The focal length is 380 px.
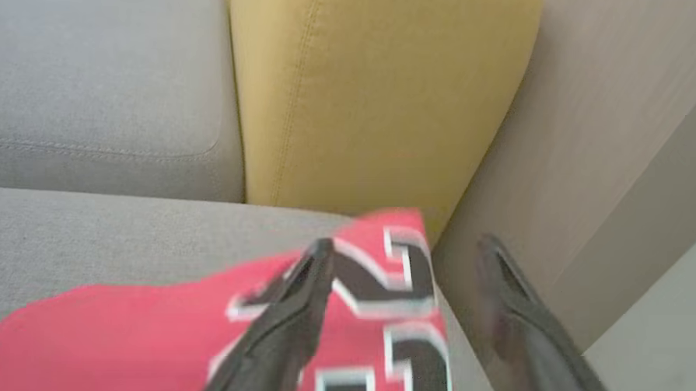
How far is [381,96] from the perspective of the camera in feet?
1.423

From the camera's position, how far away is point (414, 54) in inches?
16.32

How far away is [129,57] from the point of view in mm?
620

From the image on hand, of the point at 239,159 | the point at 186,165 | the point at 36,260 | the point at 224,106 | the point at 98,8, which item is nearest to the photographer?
the point at 36,260

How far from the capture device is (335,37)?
39.6cm

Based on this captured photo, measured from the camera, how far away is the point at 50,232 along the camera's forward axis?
0.973ft

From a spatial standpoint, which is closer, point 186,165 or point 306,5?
point 306,5

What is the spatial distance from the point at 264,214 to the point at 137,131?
20.6 centimetres

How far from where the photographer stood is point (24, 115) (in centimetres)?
45.1

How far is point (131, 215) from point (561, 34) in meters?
0.501

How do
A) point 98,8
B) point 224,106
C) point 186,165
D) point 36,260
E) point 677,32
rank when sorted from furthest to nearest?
point 98,8
point 224,106
point 186,165
point 677,32
point 36,260

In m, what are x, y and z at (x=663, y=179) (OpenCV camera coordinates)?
(0.328, -0.018, 0.358)

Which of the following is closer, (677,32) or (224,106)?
(677,32)

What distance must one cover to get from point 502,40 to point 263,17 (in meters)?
0.295

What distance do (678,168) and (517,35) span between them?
0.226 meters

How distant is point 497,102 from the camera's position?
47.1 cm

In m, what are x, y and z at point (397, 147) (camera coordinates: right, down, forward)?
(0.062, -0.059, 0.476)

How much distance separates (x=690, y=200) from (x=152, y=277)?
0.545 metres

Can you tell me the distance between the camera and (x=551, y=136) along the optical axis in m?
0.450

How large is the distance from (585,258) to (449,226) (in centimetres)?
24.2

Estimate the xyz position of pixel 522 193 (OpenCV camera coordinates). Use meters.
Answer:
(0.231, -0.004, 0.485)

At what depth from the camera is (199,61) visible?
0.706 m

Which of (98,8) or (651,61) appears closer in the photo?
(651,61)
